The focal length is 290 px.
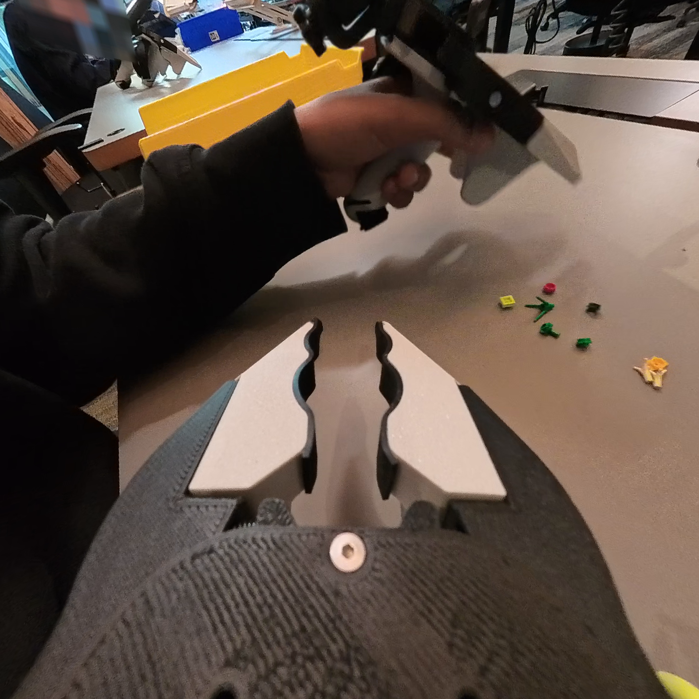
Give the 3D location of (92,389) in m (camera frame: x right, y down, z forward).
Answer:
(-0.210, 0.032, 0.240)

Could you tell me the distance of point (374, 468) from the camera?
6.52 inches

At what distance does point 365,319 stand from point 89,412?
1.170m

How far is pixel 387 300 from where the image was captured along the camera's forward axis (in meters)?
0.240

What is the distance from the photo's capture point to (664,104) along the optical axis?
32.7 cm

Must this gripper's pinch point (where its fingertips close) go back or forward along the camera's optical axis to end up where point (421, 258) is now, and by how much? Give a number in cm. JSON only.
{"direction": "forward", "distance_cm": 10.9}

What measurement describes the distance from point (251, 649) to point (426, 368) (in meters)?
0.080

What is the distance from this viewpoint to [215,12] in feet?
4.426

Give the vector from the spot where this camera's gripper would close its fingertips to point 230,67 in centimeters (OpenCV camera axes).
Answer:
(-32.6, -76.0, 65.3)

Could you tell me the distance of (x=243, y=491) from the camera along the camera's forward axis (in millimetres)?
63

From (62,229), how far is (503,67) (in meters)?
0.685

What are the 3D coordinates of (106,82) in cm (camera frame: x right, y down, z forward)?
(-114.1, -125.4, 137.5)

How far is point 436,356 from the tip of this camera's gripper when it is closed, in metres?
0.079

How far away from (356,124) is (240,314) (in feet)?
0.571

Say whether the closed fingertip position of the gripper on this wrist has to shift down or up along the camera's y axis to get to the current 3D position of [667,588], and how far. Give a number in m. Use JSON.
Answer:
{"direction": "down", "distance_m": 0.108}

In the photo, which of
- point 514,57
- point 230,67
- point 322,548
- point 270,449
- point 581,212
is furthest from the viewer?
point 230,67

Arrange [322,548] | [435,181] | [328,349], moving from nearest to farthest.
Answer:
1. [322,548]
2. [328,349]
3. [435,181]

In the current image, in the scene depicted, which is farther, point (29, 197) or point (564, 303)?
point (29, 197)

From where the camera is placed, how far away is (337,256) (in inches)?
11.43

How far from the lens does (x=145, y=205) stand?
19.3cm

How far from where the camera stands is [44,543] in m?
0.167

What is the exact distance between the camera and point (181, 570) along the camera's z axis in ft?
0.156

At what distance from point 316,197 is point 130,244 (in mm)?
130

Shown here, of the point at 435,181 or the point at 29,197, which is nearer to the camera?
the point at 435,181

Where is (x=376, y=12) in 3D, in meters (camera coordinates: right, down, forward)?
(0.014, -0.169, 0.147)

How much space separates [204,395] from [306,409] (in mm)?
170

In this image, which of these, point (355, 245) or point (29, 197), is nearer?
point (355, 245)
